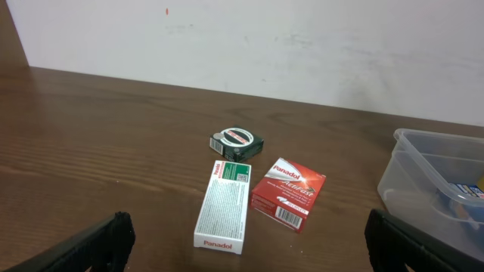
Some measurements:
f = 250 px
The off-center distance of the container at (437,159) from the gripper centerline is 27 cm to the right.
The container at (437,159) lies ahead of the gripper tips, along the gripper axis, by 22 cm.
